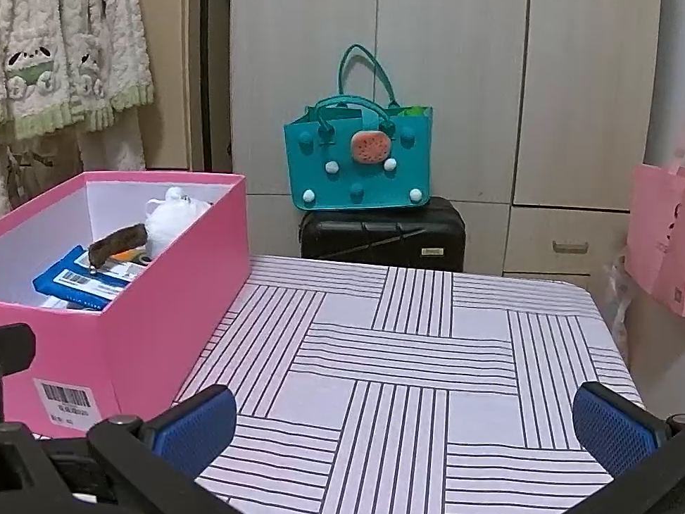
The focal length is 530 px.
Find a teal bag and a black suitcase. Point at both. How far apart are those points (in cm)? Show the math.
Teal bag: pixel (353, 152), depth ≈ 104.7 cm
Black suitcase: pixel (428, 235), depth ≈ 110.3 cm
Offset in the image plane ≈ 22.6 cm
Depth offset = 110.3 − 104.7 = 5.6 cm
Straight-line distance = √(offset in the image plane² + depth offset²) = √(22.6² + 5.6²) = 23.3 cm
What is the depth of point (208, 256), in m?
0.43
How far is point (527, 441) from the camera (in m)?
0.35
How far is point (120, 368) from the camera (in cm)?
28.0
